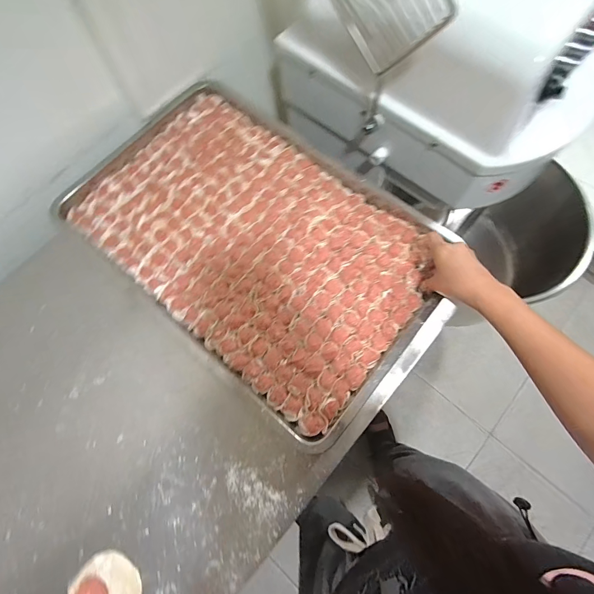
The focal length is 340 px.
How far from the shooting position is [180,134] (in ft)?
2.034

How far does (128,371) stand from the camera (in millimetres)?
518

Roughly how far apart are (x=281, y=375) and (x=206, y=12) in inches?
28.87

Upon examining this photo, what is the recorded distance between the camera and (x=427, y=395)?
123.1cm

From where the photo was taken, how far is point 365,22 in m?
0.476

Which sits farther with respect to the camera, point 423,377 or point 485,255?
point 423,377

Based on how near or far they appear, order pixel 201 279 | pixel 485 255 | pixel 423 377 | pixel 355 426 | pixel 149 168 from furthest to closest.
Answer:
pixel 423 377
pixel 485 255
pixel 149 168
pixel 201 279
pixel 355 426

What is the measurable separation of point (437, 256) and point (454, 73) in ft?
0.907

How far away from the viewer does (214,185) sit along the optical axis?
0.591 m

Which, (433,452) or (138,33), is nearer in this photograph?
(138,33)

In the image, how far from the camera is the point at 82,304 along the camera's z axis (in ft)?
1.774

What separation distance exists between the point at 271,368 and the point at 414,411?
3.032 ft

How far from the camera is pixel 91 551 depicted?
1.483ft

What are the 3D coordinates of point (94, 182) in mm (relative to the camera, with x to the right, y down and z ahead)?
(-354, -201, 597)

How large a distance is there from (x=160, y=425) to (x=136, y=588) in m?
0.196

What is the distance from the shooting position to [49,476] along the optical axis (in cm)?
48.0

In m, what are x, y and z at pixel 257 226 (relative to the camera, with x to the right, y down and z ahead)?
(-0.065, -0.116, 0.564)

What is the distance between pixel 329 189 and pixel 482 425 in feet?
3.525

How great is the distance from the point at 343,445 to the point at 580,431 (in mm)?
267

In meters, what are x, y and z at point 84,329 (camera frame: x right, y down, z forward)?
(-0.335, 0.051, 0.537)

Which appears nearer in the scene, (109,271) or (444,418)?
(109,271)

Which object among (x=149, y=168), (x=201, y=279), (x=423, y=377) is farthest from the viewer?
(x=423, y=377)

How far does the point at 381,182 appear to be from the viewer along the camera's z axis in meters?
0.745
